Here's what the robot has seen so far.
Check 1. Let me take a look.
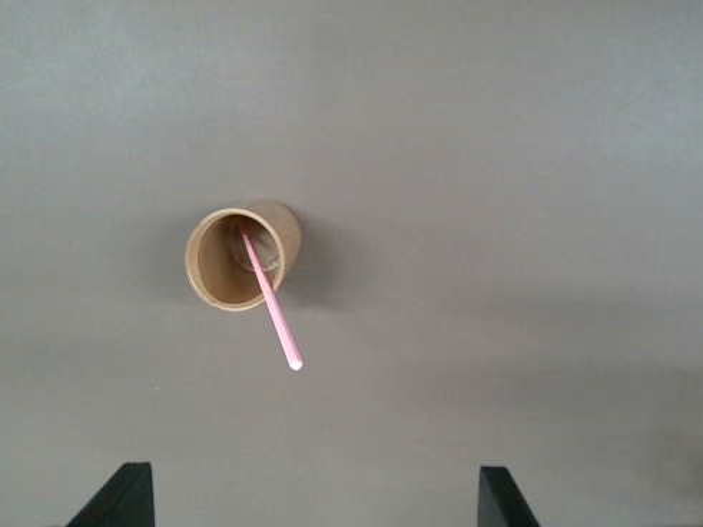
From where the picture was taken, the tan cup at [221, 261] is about 503 millimeters away.
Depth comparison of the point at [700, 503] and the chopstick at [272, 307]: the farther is the point at [700, 503].
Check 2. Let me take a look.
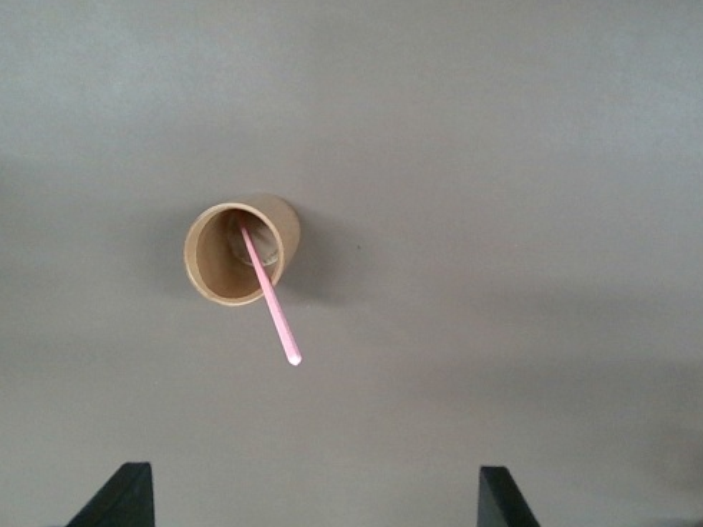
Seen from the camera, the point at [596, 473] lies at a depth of 601 millimeters.
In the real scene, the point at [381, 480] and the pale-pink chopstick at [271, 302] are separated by 297 millimeters, point to point.
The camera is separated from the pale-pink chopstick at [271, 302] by 420 millimeters.
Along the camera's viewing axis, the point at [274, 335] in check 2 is 576 millimeters out.
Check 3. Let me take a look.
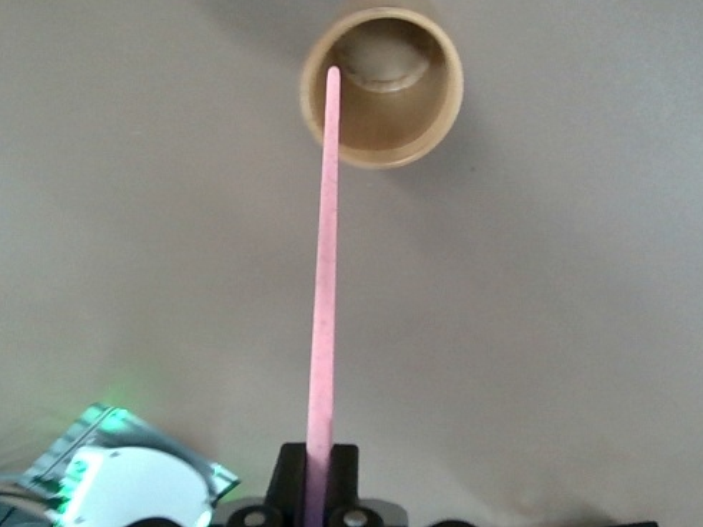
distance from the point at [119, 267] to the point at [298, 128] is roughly 212 millimeters
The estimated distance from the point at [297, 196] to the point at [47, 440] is 442 millimeters.
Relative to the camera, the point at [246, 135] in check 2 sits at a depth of 536 millimeters.
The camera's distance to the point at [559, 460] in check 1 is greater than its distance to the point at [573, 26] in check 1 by 84 millimeters.
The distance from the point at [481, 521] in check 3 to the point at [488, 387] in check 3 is 235 millimeters.
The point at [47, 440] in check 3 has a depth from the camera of 635 millimeters.
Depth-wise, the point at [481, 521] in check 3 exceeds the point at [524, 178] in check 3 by 248 millimeters.
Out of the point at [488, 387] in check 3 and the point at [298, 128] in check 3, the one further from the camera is the point at [488, 387] in check 3.
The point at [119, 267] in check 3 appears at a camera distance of 495 millimeters.
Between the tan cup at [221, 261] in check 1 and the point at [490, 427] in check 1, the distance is 333 millimeters.
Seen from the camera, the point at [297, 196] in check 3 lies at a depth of 448 millimeters.
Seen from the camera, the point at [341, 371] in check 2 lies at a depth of 582 millimeters.
